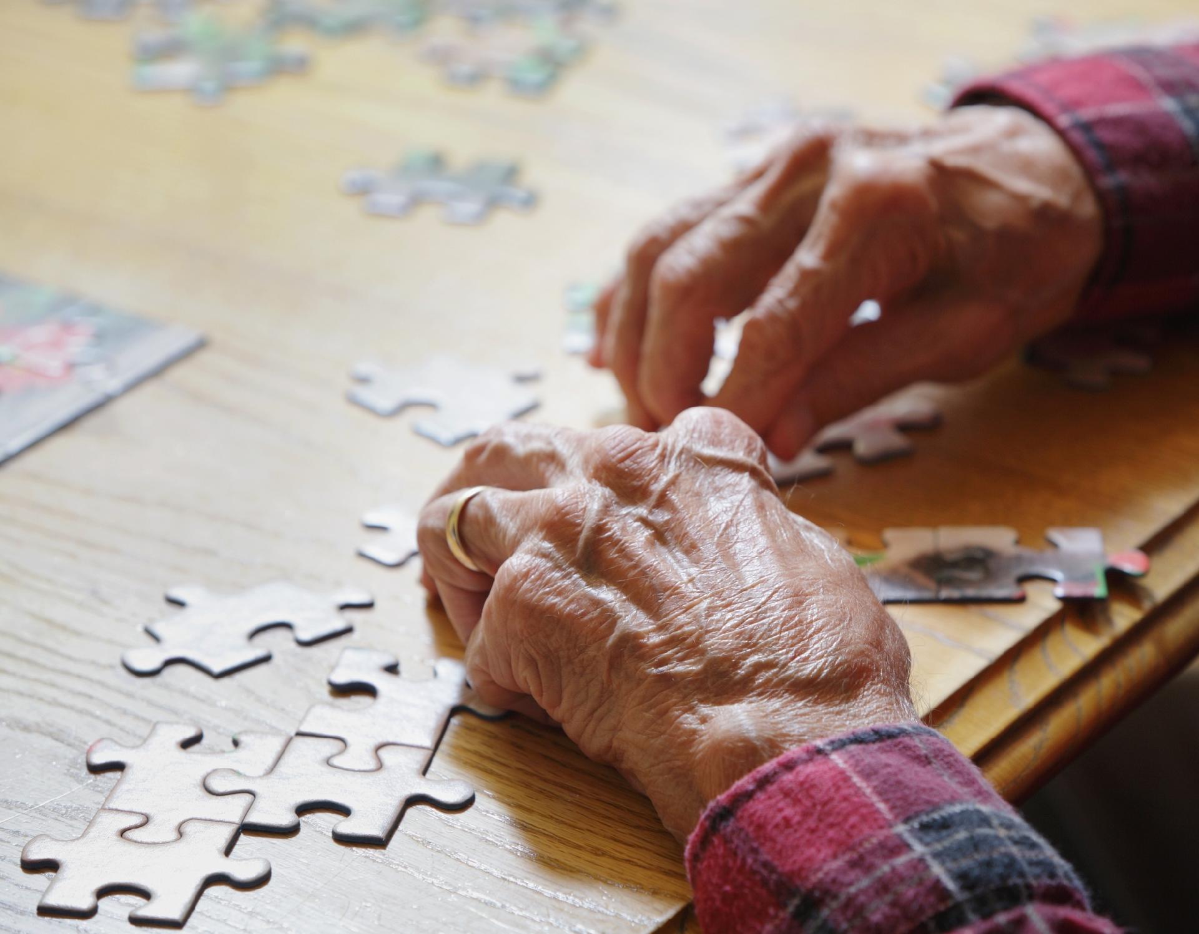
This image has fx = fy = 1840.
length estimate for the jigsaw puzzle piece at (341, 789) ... 5 centimeters.
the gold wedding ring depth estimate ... 37 centimeters.
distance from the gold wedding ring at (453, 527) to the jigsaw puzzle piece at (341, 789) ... 6 centimeters.
